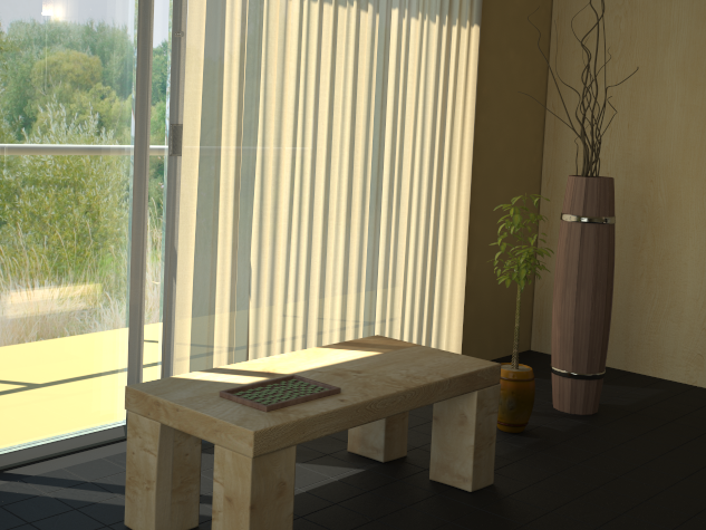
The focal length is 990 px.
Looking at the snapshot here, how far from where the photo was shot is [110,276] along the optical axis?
3.39 metres

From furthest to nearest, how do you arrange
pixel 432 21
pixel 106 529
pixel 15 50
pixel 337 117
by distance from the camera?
pixel 432 21, pixel 337 117, pixel 15 50, pixel 106 529

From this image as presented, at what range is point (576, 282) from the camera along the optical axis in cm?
409

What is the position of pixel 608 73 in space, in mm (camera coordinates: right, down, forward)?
(1251, -944, 4904)

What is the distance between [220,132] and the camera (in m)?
3.40

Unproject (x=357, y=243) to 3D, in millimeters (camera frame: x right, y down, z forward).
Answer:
(17, -88, 4077)

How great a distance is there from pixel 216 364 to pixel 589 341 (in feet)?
5.08

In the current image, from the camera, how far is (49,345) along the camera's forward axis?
3237mm

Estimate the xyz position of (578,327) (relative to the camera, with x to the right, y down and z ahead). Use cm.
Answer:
(91, 25, 411)

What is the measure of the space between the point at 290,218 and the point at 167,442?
1.26 metres

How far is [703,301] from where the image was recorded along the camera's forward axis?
4713 millimetres

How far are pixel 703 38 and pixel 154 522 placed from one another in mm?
3346

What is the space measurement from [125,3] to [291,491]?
5.72 feet

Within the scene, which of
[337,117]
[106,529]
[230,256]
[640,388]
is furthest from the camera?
[640,388]

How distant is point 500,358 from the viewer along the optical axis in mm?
5086

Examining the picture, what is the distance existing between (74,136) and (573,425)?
2233 millimetres

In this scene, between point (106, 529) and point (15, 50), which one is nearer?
point (106, 529)

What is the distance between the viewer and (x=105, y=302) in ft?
11.1

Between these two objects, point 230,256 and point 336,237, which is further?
point 336,237

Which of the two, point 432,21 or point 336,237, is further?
point 432,21

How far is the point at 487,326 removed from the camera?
498cm

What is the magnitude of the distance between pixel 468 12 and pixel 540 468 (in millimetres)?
2080

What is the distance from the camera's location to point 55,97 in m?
3.12
